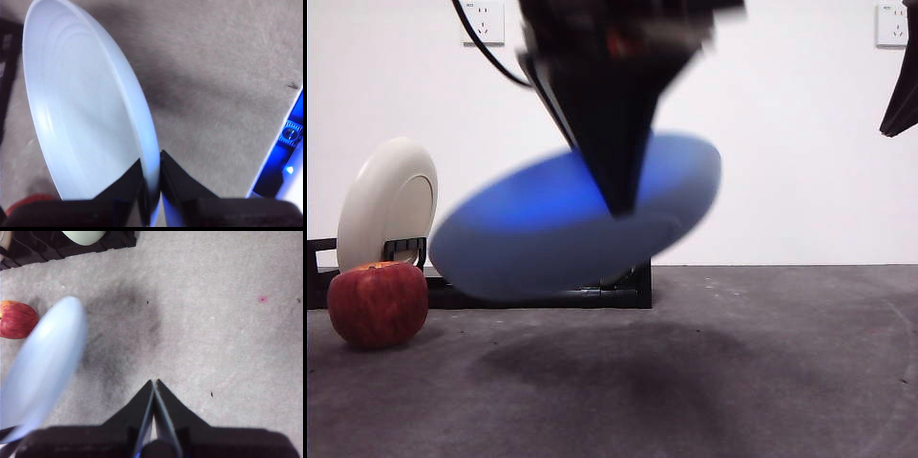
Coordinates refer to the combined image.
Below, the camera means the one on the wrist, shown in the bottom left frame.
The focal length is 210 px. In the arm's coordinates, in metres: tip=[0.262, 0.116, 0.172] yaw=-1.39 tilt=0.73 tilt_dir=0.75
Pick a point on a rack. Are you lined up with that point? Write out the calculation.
Rack: pixel (47, 247)
Where the gripper would land, going straight down: (208, 389)
Gap right in the image ~ -0.283 m
Gap up in the image ~ 0.263 m
Image right, in the arm's axes = (cos(yaw), sin(yaw)) = (cos(-1.39), sin(-1.39)) = (0.180, -0.984)
Image up, in the arm's axes = (-sin(yaw), cos(yaw)) = (0.984, 0.180)
Move = gap right * image right + gap up * image up = -0.283 * (0.180, -0.984) + 0.263 * (0.984, 0.180) = (0.208, 0.326) m
New position = tip + move = (0.262, 0.116) + (0.208, 0.326) = (0.470, 0.442) m
Length of the move = sqrt(0.208**2 + 0.326**2) = 0.387 m
Lined up (within 0.02 m)? 0.387 >= 0.02, so no
